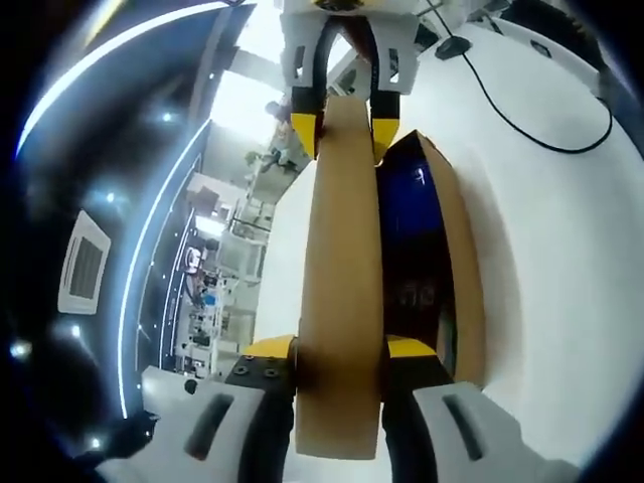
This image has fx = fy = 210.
Q1. Which is closer to the camera if you compare the open shoe box at (465, 272) and the lid at (340, 303)? Tell me briefly.
A1. That would be the lid.

Q2. What's the distance to the spot at pixel (259, 335) from the camera position? Use centimetres. Tell me briefly.
A2. Somewhere near 78.2 cm.

Q3. Taking depth into account, what's the distance between the spot at pixel (496, 245) and the lid at (340, 303)? Use centimetres. Tell me briefly.
A3. About 19.8 cm.

Q4. What's the z-distance of the spot at pixel (280, 210) from the camera? Use centimetres. Tell me briefly.
A4. The spot at pixel (280, 210) sits about 102.2 cm away.

Q5. In the actual world, the spot at pixel (275, 229) is how far from the open shoe box at (465, 272)? Use centimetres. Tell me briefly.
A5. It's about 93.8 cm.

